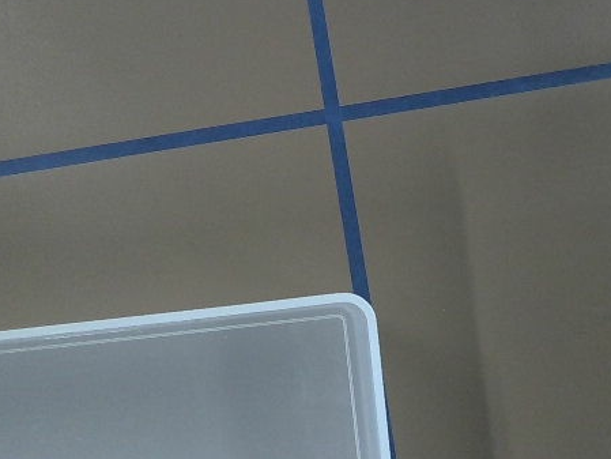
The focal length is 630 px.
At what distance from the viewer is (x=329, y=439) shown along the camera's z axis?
0.389 metres

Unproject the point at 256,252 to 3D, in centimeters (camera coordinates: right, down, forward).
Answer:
(-3.1, 1.5, 40.0)

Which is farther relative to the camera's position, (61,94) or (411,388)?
(61,94)

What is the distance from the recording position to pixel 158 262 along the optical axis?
15.91 inches

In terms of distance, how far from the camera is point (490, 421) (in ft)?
1.257

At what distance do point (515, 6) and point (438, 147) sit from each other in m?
0.105

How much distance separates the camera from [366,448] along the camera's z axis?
0.386 metres

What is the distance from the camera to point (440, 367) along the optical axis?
38.8 cm

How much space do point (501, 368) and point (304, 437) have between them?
0.129 meters

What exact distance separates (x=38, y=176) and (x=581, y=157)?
0.345m

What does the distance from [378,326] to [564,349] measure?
11.5 centimetres

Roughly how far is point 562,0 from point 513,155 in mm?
106

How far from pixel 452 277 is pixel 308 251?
0.300 ft

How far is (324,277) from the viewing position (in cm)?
39.6

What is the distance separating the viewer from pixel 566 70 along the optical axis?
1.295 feet

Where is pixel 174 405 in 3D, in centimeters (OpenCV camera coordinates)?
(-8.1, 10.9, 39.7)

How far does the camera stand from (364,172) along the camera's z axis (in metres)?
0.399

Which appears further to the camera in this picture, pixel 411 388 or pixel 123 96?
pixel 123 96

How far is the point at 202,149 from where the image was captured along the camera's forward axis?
40.7 cm

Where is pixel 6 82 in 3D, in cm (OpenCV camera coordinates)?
(-19.4, -9.5, 41.9)
